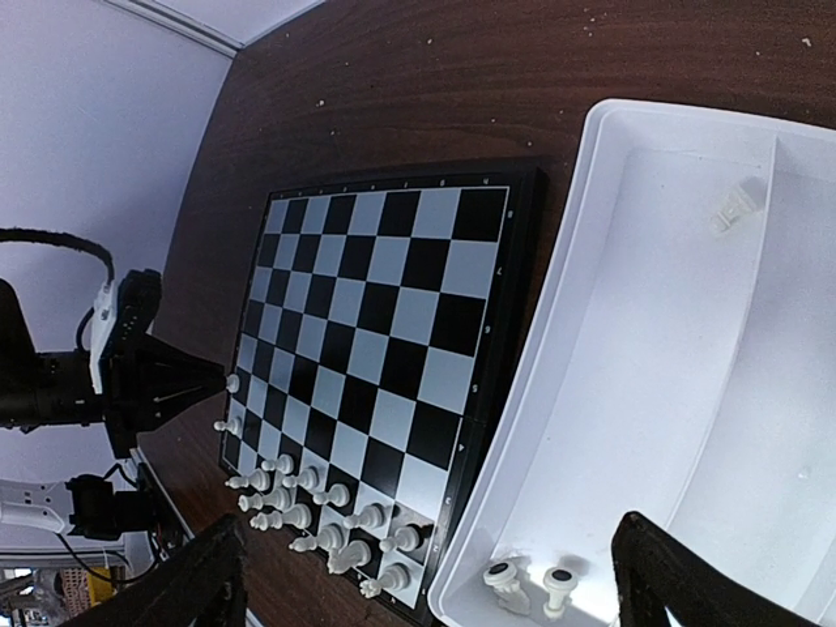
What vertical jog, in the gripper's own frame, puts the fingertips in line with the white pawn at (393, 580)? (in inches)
6 down
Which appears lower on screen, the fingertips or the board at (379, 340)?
the fingertips
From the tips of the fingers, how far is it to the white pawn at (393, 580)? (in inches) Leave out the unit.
7
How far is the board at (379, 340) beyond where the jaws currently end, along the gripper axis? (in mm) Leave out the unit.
186
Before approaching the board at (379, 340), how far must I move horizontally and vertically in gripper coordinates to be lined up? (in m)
0.03 left and 0.04 down
